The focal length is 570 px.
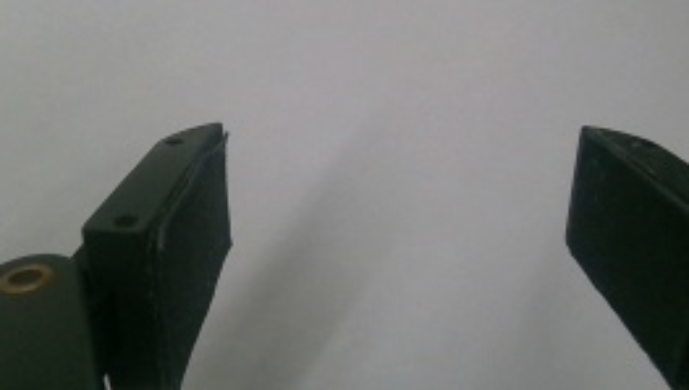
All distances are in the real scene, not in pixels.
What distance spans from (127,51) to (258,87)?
4.0cm

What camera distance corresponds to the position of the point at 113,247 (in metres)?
0.07

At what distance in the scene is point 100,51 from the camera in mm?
165

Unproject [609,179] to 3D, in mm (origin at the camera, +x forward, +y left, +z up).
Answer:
(94, -44, 3)

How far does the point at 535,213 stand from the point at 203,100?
103mm

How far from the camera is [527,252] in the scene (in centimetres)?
16.3

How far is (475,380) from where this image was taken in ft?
0.48

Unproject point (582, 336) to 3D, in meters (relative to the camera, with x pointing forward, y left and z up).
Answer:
(0.156, -0.064, -0.038)

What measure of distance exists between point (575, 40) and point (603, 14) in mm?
21

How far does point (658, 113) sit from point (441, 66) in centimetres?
7.9

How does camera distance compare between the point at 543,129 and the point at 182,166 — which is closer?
the point at 182,166

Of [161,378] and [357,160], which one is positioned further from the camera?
[357,160]

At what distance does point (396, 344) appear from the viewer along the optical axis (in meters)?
0.15

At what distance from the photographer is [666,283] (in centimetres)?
7.9

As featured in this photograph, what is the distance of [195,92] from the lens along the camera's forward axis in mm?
165

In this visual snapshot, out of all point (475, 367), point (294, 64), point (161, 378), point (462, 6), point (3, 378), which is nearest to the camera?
point (3, 378)

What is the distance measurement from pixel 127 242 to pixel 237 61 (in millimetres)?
111

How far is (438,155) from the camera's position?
17.1 cm

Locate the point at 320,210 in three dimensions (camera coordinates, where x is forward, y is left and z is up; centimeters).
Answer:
(15.7, 0.6, -0.4)

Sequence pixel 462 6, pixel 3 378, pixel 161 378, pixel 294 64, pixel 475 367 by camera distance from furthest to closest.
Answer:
pixel 462 6, pixel 294 64, pixel 475 367, pixel 161 378, pixel 3 378

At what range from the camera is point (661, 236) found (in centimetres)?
8.0

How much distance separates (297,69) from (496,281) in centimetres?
8.6

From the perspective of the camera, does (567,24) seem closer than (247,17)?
No
